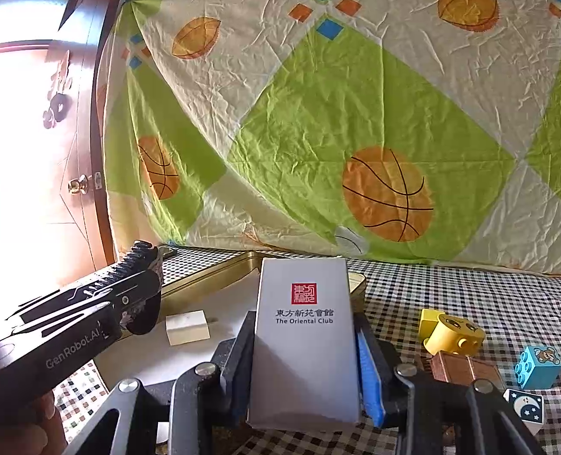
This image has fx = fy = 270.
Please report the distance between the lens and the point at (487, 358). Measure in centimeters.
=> The depth is 18.3 cm.
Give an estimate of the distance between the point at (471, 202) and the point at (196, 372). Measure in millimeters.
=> Around 440 mm.
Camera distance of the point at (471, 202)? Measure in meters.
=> Estimated at 0.346 m.
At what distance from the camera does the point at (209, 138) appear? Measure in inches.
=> 20.5 in.
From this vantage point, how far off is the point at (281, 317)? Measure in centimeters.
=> I'd say 10.4 cm.
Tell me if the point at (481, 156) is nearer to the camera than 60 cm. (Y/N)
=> Y
